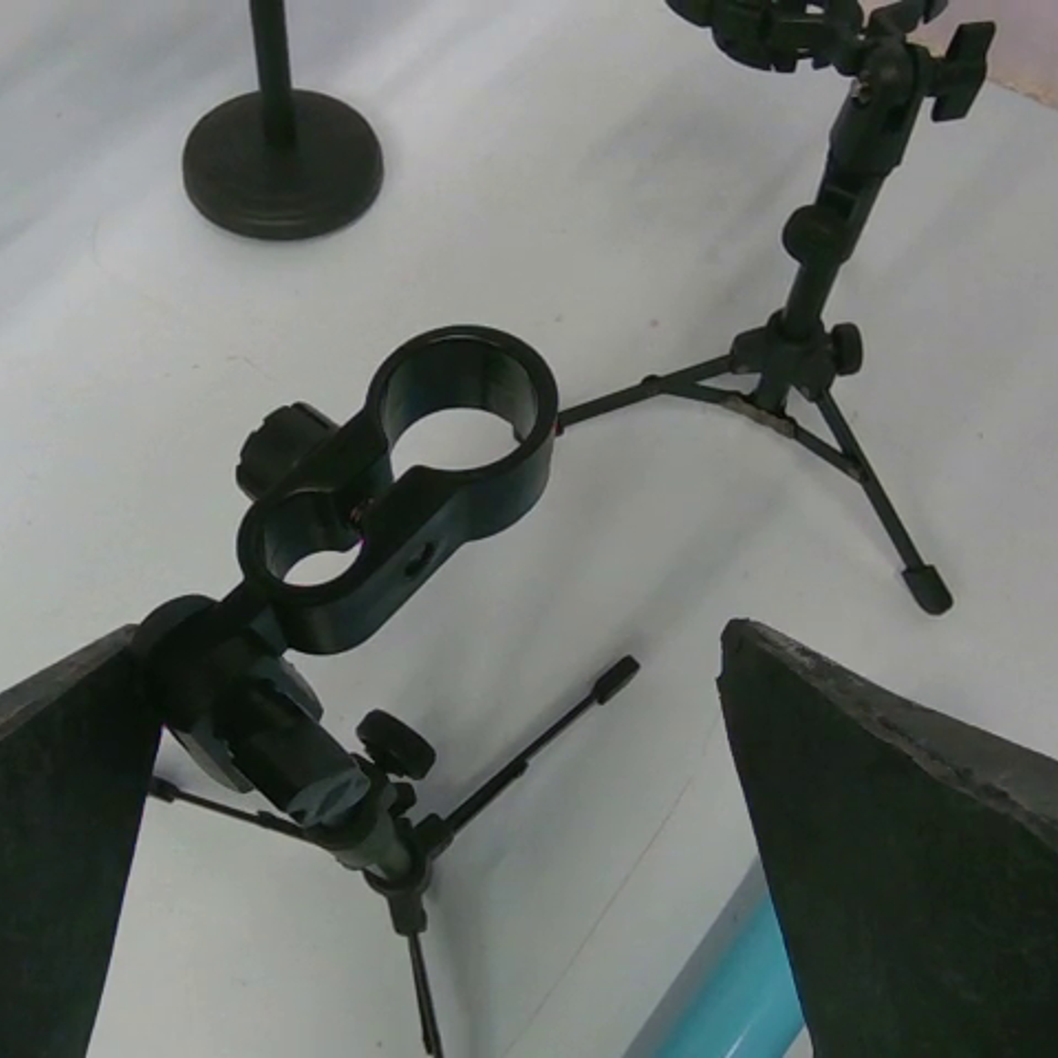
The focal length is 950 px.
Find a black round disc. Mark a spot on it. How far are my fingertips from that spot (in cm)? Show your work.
Where the fingertips would meet: at (440, 642), depth ≈ 14.9 cm
Black round disc: at (270, 192), depth ≈ 52.0 cm
Forward = object depth - fingertip depth = 52.0 - 14.9 = 37.1 cm
Right of the fingertips ≈ -9.5 cm
Down from the fingertips ≈ -20.4 cm
Distance = √(forward² + right² + down²) = √(37.1² + (-9.5)² + (-20.4)²) = 43.4 cm
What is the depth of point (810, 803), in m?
0.11
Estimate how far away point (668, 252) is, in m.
0.49
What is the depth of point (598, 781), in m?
0.38
